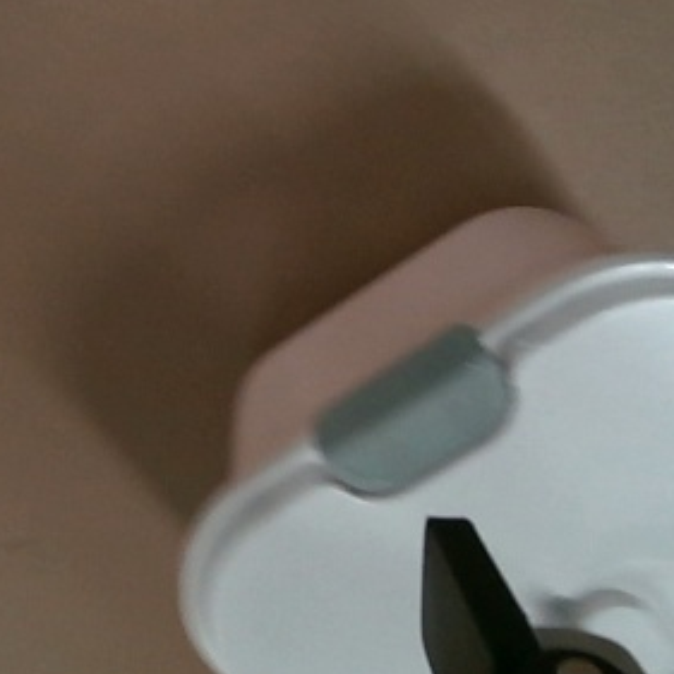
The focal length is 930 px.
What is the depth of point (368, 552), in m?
0.322
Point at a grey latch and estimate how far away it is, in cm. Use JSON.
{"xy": [411, 411], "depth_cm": 29.9}
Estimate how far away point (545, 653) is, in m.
0.112
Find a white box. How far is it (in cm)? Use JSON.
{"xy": [629, 545], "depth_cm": 32.1}
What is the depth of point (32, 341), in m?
0.464
